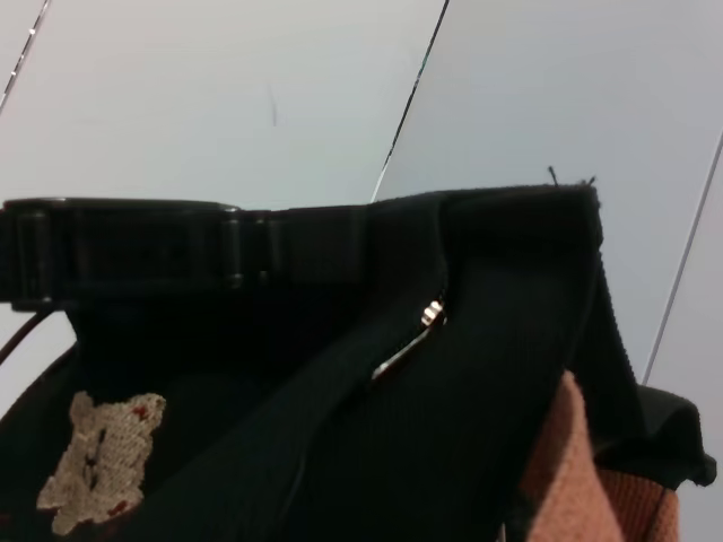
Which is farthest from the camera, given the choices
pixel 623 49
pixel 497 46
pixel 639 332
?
pixel 497 46

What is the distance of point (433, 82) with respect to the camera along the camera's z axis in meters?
0.831

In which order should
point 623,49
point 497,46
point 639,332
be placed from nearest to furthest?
point 639,332, point 623,49, point 497,46

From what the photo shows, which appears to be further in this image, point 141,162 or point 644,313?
point 141,162

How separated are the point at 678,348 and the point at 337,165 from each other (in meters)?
0.434

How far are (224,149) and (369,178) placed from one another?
0.190 m

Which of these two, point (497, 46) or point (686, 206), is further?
point (497, 46)

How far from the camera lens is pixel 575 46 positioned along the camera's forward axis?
69.2 cm

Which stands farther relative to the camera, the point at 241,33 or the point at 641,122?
the point at 241,33

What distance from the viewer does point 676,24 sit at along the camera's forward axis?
0.618 meters

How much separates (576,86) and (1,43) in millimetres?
521

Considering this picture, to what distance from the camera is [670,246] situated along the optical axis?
544mm

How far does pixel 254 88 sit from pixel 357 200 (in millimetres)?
181

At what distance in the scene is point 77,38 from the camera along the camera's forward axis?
619 millimetres

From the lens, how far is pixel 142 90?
0.659 metres

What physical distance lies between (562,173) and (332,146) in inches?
10.79

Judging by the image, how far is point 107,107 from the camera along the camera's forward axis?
0.643m

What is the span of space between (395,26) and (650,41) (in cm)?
30.7

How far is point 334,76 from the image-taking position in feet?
2.568

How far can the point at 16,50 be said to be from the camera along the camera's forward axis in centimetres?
59.1

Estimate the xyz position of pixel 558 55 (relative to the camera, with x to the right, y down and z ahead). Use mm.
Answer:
(193, -221, 703)

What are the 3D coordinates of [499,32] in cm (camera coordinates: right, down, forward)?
(14.8, -27.3, 78.0)

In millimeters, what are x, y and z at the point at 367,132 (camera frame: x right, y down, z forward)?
(-2, -168, 820)
